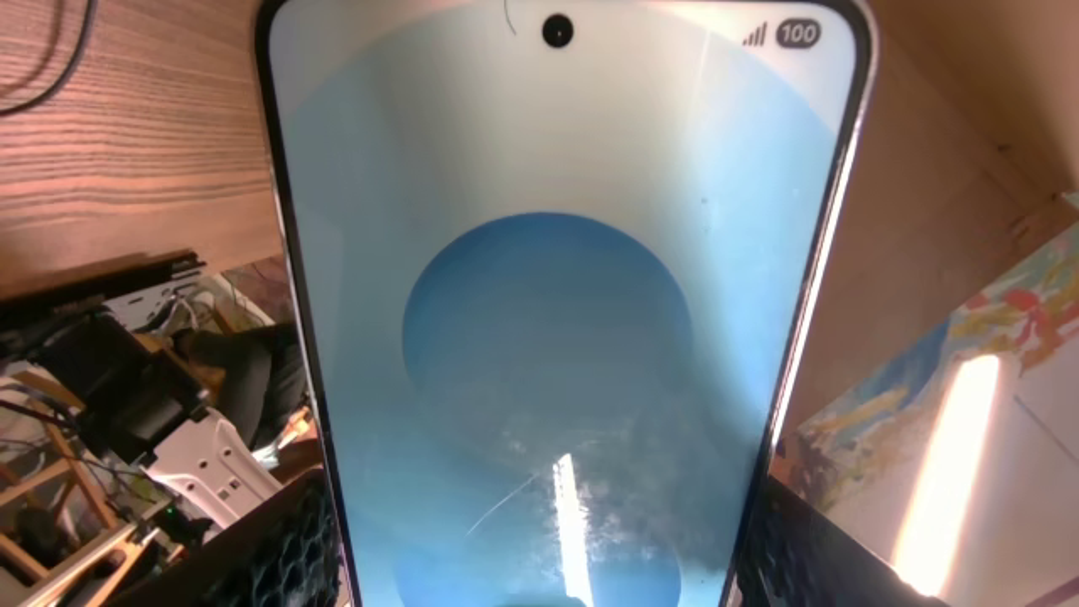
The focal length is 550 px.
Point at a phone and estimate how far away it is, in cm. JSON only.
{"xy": [563, 162], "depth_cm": 6.8}
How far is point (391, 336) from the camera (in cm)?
8.1
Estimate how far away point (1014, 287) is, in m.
2.148
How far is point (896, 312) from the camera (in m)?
0.855
